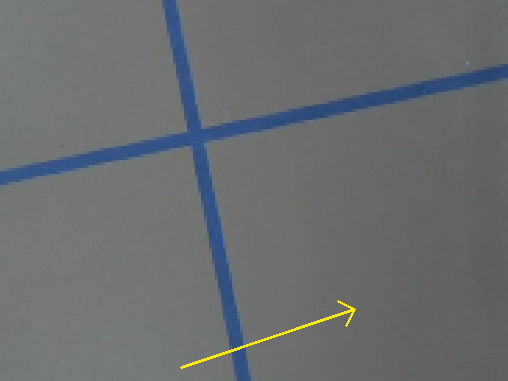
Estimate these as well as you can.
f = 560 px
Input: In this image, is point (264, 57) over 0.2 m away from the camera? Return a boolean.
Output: True
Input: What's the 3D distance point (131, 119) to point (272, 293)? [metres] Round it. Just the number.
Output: 0.16
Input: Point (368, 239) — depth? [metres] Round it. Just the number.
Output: 0.39
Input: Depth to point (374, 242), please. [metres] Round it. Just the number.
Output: 0.39
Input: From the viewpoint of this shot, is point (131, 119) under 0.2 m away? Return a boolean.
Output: False
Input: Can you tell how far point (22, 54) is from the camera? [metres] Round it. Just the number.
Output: 0.41
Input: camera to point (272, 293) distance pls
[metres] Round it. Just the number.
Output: 0.40
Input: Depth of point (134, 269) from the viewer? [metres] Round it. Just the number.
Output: 0.40
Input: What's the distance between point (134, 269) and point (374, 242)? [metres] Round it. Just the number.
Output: 0.17
